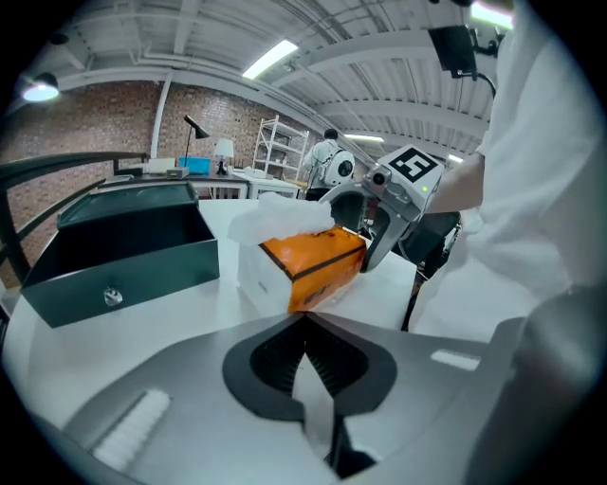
Distance of the pack at (318, 260) from the lens? Approximately 0.116 m.
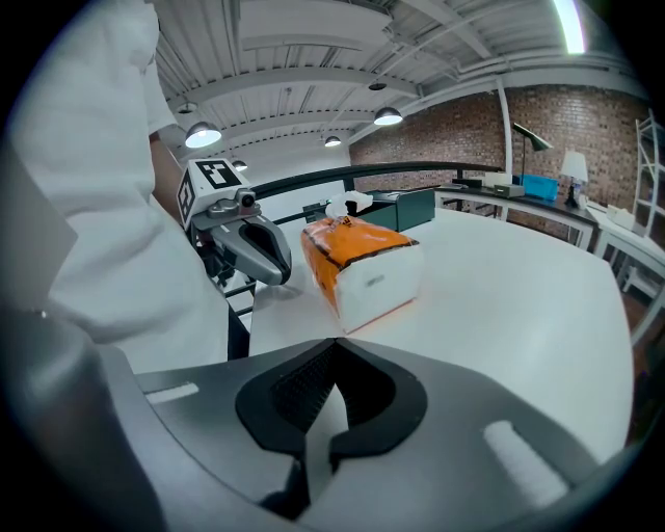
Distance of the pack at (364, 265) from the lens? Approximately 0.121 m.
